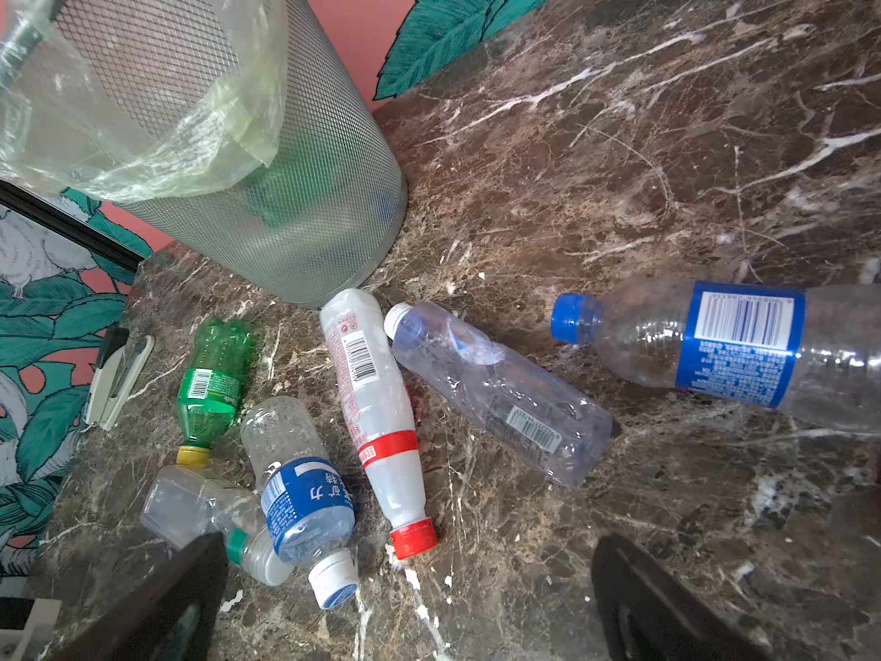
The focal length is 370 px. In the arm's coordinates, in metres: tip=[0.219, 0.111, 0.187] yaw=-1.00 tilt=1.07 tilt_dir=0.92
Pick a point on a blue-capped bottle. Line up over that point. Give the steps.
Blue-capped bottle: pixel (740, 349)
Spot straight below the gripper: (555, 556)
Gap right in the image ≈ 0.111 m
Gap up in the image ≈ 0.078 m
Image right, in the arm's axes = (cos(yaw), sin(yaw)) = (cos(-1.00), sin(-1.00)) = (0.540, -0.841)
Image up, in the arm's axes = (-sin(yaw), cos(yaw)) = (0.841, 0.540)
Move = gap right × image right + gap up × image up = 0.111 × (0.540, -0.841) + 0.078 × (0.841, 0.540) = (0.126, -0.051) m
Target = tip + move = (0.219, 0.111) + (0.126, -0.051) = (0.345, 0.060) m
Distance to move = √(0.126² + (-0.051)²) = 0.136 m
Lined up before moving (within 0.02 m)? 0.136 ≥ 0.02, so no
